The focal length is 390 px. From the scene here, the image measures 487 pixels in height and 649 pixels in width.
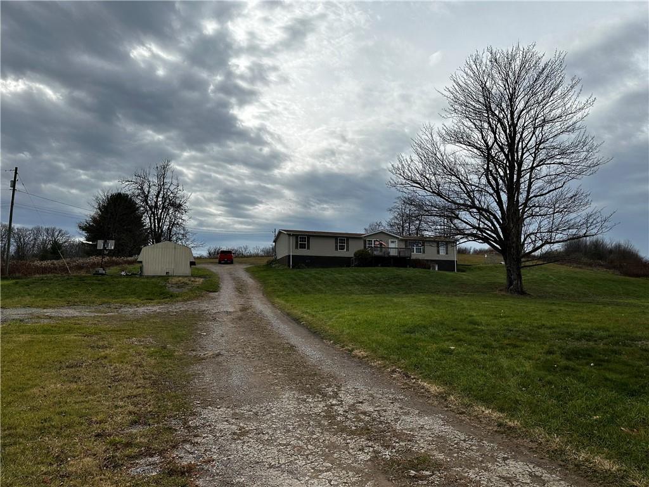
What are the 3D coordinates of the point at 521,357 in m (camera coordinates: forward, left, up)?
(7.58, -3.80, -2.21)

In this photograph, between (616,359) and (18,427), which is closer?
(18,427)

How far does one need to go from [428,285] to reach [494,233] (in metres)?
6.76

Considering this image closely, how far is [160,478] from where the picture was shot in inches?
146

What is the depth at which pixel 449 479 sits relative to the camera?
12.2ft

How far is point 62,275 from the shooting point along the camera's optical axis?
27047 millimetres

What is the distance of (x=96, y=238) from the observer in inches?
2021

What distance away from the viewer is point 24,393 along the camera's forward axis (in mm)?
6000

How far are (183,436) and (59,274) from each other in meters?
30.0

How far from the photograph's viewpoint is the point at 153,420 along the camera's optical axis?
5.25m

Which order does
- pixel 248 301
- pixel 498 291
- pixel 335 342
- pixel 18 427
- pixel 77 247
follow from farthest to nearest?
pixel 77 247 → pixel 498 291 → pixel 248 301 → pixel 335 342 → pixel 18 427

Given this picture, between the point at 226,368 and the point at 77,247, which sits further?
the point at 77,247

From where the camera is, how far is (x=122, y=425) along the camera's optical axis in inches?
197

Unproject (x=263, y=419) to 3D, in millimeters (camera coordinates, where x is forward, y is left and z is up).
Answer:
(5344, 833, -2395)

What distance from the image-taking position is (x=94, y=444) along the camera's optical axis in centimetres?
439

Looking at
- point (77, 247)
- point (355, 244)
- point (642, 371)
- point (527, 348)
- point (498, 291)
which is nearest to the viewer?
point (642, 371)

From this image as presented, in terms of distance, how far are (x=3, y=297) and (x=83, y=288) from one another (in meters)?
3.76

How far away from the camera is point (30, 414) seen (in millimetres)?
5180

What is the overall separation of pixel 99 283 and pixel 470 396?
25017mm

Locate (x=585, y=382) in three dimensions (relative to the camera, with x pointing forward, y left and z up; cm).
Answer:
(616, -410, -217)

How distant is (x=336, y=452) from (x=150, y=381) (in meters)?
4.25

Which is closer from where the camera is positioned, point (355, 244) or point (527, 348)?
point (527, 348)

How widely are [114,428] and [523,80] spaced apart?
2710 centimetres
